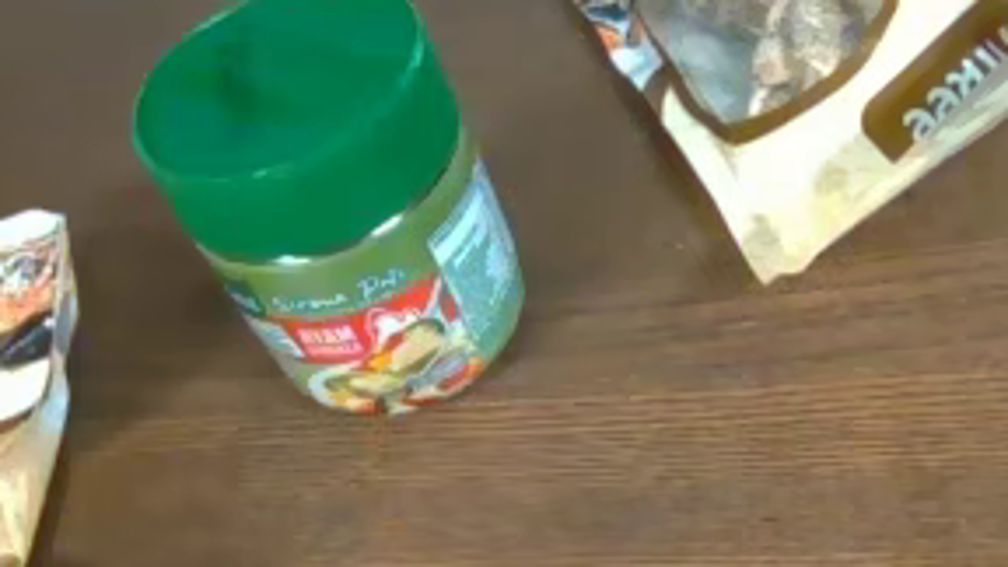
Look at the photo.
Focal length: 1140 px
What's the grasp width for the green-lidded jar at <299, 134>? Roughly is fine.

About 6 cm, judging by the image.

